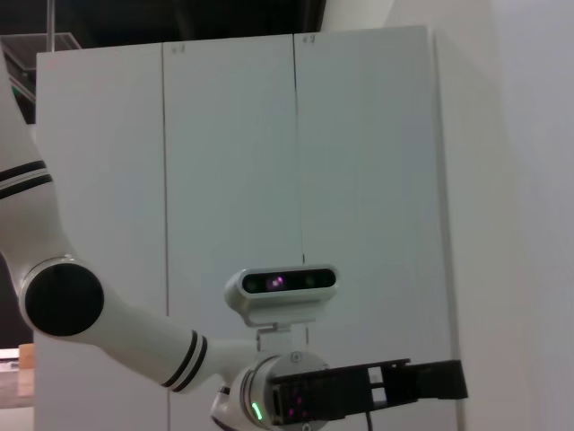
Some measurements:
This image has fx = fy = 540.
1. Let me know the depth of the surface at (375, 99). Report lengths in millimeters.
~1354mm
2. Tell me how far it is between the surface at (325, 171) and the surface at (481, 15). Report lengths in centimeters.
~49.3cm
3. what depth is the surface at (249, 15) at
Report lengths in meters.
~3.935m
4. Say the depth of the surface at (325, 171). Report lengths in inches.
~53.0in
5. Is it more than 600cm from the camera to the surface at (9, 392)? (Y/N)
N
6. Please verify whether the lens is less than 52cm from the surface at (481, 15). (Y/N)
N
